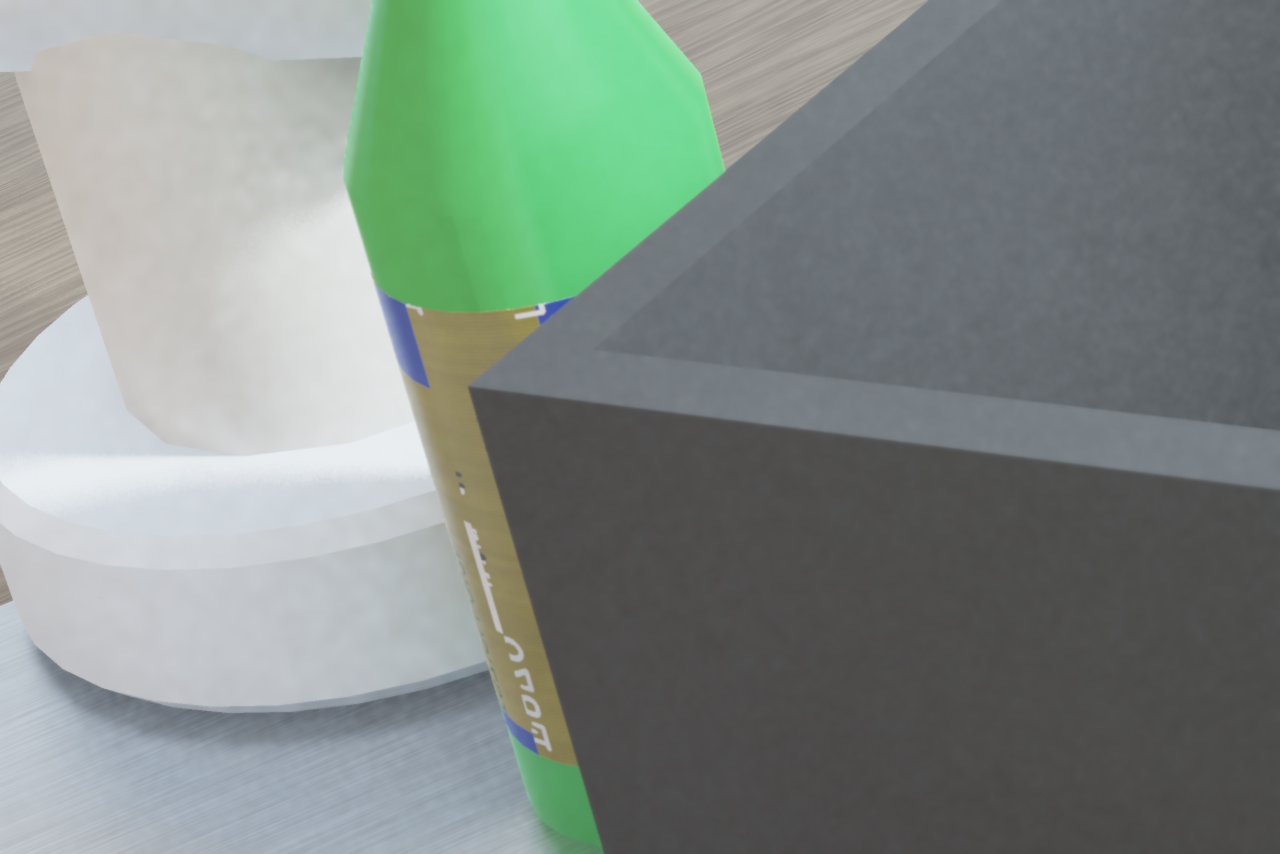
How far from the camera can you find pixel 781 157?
0.591m

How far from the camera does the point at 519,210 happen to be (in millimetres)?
623

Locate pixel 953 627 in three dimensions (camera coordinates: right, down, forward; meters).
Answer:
(0.037, 0.024, 0.525)

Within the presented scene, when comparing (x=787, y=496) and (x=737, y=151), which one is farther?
(x=737, y=151)

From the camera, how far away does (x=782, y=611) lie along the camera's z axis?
1.775 ft

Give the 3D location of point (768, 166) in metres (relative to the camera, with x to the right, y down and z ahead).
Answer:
(0.017, -0.035, 0.590)

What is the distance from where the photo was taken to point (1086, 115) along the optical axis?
641 mm

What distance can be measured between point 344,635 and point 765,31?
0.868 feet

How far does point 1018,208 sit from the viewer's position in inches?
24.77

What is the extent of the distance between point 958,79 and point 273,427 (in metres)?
0.173

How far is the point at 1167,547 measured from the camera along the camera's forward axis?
1.634 feet

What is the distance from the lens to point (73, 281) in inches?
36.17

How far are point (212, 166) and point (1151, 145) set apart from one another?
0.158 metres

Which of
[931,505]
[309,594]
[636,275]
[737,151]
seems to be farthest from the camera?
[737,151]

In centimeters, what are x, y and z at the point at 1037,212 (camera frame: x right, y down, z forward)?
(5.7, -3.1, 63.3)

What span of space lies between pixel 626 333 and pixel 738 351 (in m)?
0.024

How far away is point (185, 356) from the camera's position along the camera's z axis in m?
0.741

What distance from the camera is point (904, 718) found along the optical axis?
1.766ft

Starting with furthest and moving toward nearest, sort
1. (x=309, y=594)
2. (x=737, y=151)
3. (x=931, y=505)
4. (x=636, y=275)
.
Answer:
(x=737, y=151), (x=309, y=594), (x=636, y=275), (x=931, y=505)

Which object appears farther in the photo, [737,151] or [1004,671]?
[737,151]

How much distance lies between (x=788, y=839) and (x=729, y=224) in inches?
3.17

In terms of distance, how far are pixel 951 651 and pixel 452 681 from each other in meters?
0.217
